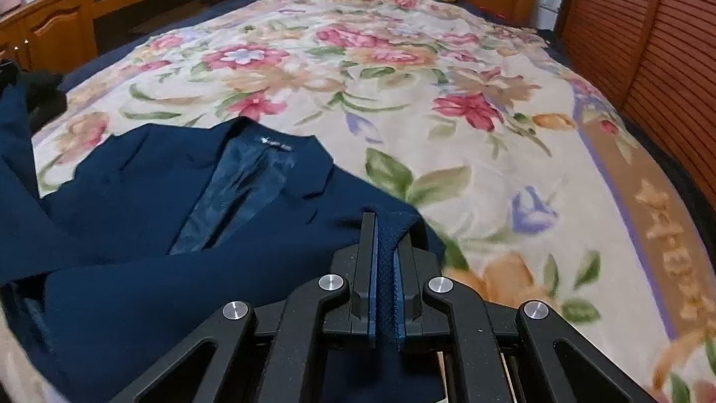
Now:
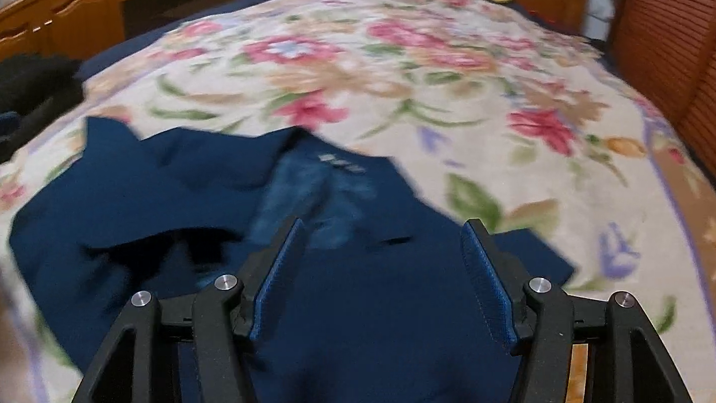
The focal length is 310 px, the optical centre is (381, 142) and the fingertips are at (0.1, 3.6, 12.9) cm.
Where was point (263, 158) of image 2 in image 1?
[215, 143]
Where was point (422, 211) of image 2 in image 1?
[338, 175]
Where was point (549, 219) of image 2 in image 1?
[458, 182]
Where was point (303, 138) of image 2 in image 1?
[248, 126]
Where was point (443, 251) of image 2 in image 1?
[353, 204]
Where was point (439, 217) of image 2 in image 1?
[351, 179]
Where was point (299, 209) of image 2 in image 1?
[240, 179]
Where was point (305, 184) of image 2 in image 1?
[247, 161]
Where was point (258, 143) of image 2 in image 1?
[211, 132]
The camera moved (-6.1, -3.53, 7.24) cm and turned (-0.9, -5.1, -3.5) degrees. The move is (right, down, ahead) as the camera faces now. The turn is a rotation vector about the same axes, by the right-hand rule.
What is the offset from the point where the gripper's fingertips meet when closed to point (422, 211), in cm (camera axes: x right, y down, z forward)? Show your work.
Match in image 1: (338, 175)
Lens distortion: small
Corrected for the turn = (338, 175) rotated by (0.9, 5.1, 3.5) degrees = (364, 168)
Parallax in x = 364 - 422 = -58 px
Pixels from centre = 364 - 381 = -17 px
Depth = (focal length × move right - pixels from centre × move ahead) / parallax = (310 × (-6.1) - (-17) × 7.24) / (-58) = (-1891 - (-123.08)) / (-58) = -1767.92 / (-58) = 30.5 cm
Right of the camera ≈ 4.2 cm
Down from the camera ≈ 7.0 cm
From the fingertips = (right, down, depth) - fingertips = (4.2, 7.0, 30.5) - (0.1, 3.6, 12.9) = (4.1, 3.4, 17.6) cm
If I closed now, would that point be between the fingertips? no
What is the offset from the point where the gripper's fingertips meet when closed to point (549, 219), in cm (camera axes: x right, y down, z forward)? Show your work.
Match in image 1: (458, 182)
Lens distortion: too large to triangulate
Depth ≈ 30.9 cm
Right of the camera ≈ 19.3 cm
Down from the camera ≈ 8.8 cm
From the fingertips = (right, down, depth) - fingertips = (19.3, 8.8, 30.9) - (0.1, 3.6, 12.9) = (19.2, 5.2, 18.0) cm
If I closed now, would that point be between the fingertips? no
